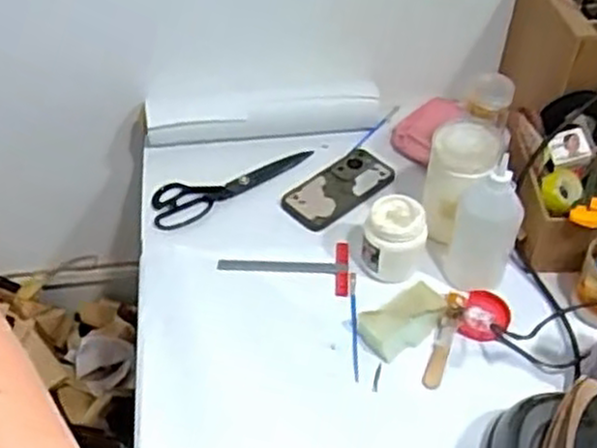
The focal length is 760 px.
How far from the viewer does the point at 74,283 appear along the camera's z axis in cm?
144.2

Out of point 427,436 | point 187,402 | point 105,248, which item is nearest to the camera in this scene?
point 427,436

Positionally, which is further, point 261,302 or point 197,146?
point 197,146

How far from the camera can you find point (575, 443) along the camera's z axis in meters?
0.68

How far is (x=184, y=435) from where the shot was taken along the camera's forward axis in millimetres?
880

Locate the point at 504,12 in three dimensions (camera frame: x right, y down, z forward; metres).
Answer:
(0.295, -0.302, 1.113)

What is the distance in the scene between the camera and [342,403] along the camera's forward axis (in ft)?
2.83

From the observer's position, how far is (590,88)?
0.98 metres

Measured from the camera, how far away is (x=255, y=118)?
113.6 centimetres

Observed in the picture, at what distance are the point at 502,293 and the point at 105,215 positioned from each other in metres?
0.70

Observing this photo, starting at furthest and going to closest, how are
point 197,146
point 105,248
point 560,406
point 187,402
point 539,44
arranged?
point 105,248 → point 197,146 → point 539,44 → point 187,402 → point 560,406

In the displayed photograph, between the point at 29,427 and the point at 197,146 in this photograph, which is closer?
the point at 29,427

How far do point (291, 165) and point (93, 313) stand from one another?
59.1cm

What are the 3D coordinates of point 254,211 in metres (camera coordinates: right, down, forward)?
(-0.061, -0.017, 1.065)

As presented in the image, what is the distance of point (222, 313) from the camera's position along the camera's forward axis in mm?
967

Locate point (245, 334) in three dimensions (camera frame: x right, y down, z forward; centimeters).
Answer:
(-6.6, 13.8, 94.2)

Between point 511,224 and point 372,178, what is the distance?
0.855 ft

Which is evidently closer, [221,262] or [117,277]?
[221,262]

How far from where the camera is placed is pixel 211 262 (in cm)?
100.0

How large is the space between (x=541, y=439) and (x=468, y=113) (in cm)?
43.8

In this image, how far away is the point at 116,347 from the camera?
1369 millimetres

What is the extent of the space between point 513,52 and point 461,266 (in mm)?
303

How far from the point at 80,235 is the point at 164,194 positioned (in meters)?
0.35
